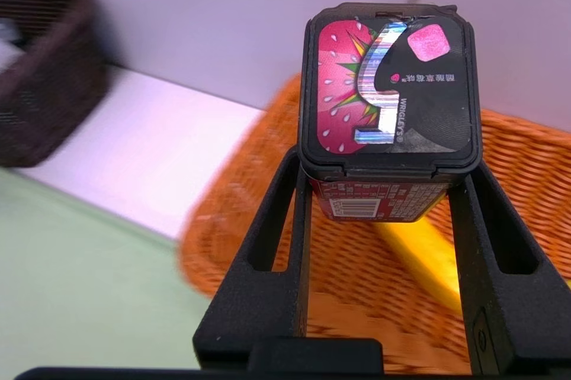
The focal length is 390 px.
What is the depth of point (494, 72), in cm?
27.8
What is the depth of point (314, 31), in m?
0.089
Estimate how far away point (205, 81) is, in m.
0.417
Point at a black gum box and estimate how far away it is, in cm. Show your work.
Location: (391, 142)
Edges: (300, 111), (478, 114)
Size in the image = sqrt((478 - 300)^2 + (114 - 111)^2) = 178 px
Actual size: about 4.0 cm
Depth = focal length * actual size / size in the image = 390 * 4.0 / 178 = 8.8 cm
